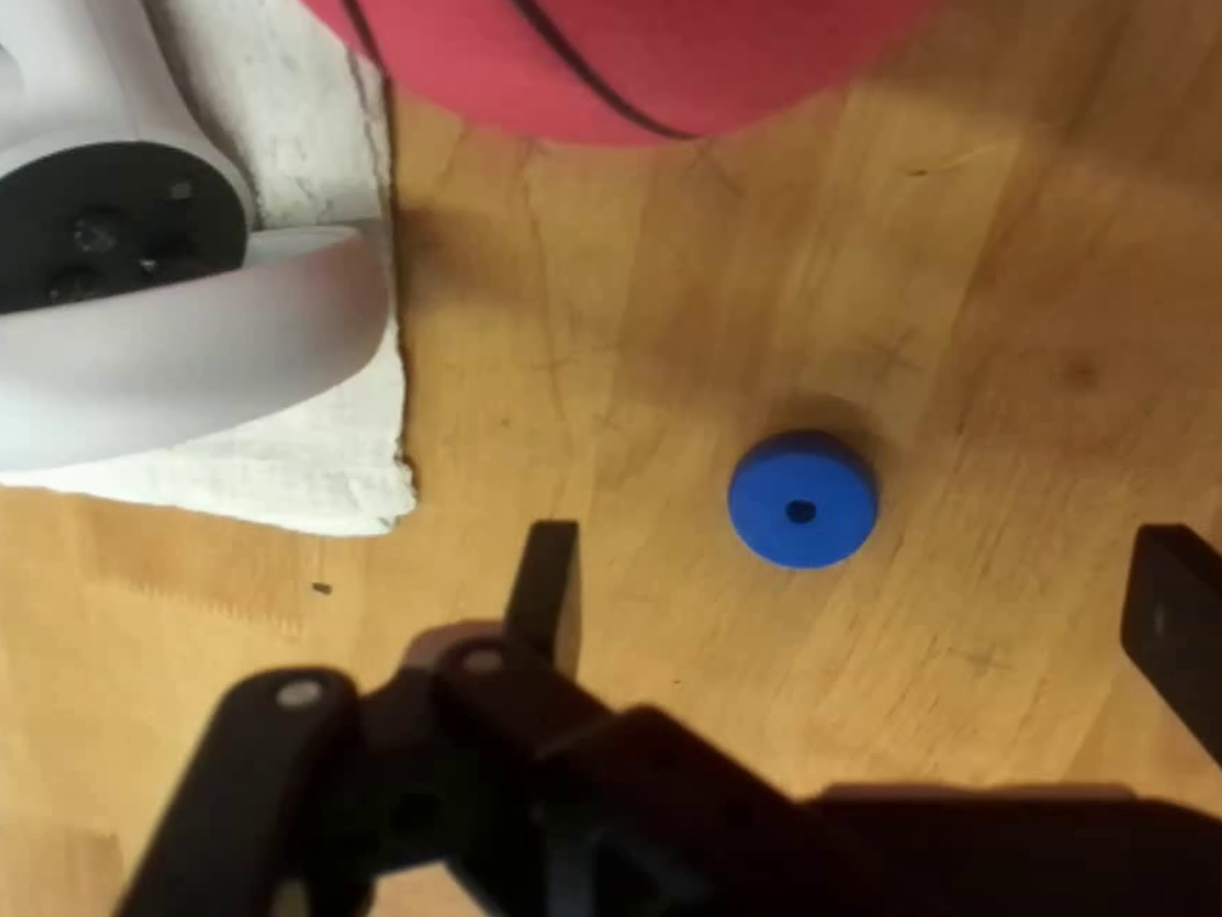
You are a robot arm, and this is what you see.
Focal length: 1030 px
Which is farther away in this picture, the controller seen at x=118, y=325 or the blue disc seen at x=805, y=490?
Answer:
blue disc
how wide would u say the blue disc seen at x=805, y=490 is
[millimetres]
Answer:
37
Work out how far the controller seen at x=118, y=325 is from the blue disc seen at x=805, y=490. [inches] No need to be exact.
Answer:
6
